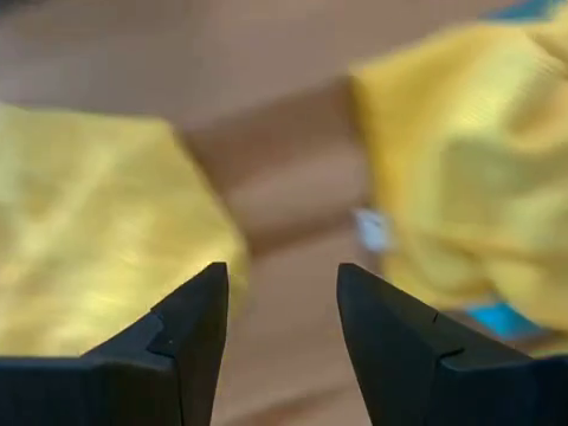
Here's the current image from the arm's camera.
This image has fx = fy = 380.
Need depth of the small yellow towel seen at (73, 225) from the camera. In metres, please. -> 0.189 metres.
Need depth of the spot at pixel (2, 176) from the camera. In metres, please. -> 0.193 metres.
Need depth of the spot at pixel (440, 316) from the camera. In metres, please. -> 0.075 metres.
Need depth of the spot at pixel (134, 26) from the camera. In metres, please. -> 0.213 metres.
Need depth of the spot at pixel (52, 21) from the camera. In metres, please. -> 0.207 metres.
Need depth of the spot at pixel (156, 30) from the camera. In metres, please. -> 0.214 metres.
